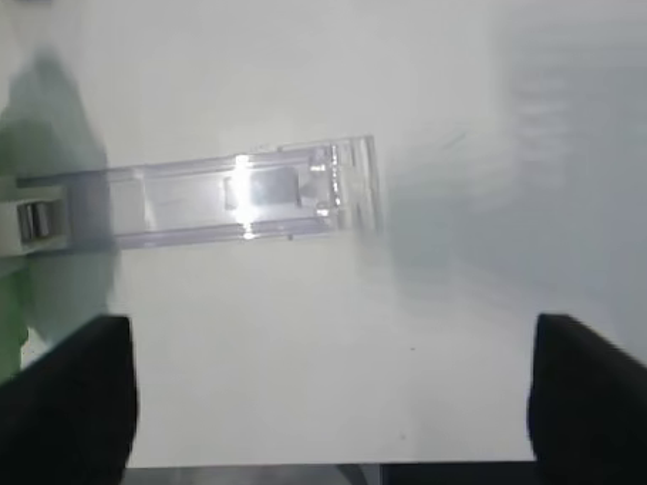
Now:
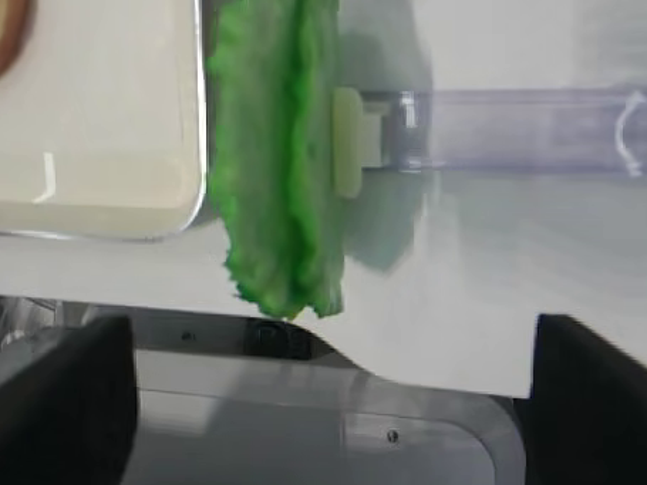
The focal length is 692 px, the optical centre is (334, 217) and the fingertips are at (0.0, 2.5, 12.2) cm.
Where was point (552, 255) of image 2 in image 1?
[245, 320]
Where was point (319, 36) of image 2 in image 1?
out of view
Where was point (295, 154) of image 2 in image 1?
out of view
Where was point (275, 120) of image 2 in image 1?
out of view
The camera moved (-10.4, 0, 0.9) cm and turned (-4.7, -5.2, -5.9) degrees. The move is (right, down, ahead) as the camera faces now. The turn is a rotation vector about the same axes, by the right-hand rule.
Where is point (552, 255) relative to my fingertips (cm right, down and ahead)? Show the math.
In image 1: (245, 320)
Lens distortion: small
Without the rotation = (245, 320) rotated by (4.7, 5.2, 5.9) degrees = (302, 256)
Parallax in x = 302 − 552 = -250 px
Pixels from centre = 302 − 334 = -32 px
Depth = (focal length × move right − pixels from centre × move ahead) ÷ parallax = (692 × (-10.4) − (-32) × 0.9) ÷ (-250) = (-7196.8 − (-28.8)) ÷ (-250) = -7168 ÷ (-250) = 28.7 cm
Right of the camera = (x − centre x) × depth ÷ focal length = (552 − 334) × 28.7 ÷ 692 = 9.0 cm
Down from the camera = (y − centre y) × depth ÷ focal length = (255 − 217) × 28.7 ÷ 692 = 1.6 cm
From the fingertips = (right, down, depth) − fingertips = (9.0, 1.6, 28.7) − (0.0, 2.5, 12.2) = (9.0, -0.9, 16.5) cm
Between the fingers? no
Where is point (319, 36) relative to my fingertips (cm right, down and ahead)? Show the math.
In image 1: out of view, so can't triangulate
Estimated depth ≈ 21.2 cm
Right of the camera = (x − centre x) × depth ÷ focal length = (319 − 334) × 21.2 ÷ 692 = -0.5 cm
Down from the camera = (y − centre y) × depth ÷ focal length = (36 − 217) × 21.2 ÷ 692 = -5.5 cm
From the fingertips = (right, down, depth) − fingertips = (-0.5, -5.5, 21.2) − (0.0, 2.5, 12.2) = (-0.5, -8.0, 9.0) cm
Between the fingers? no
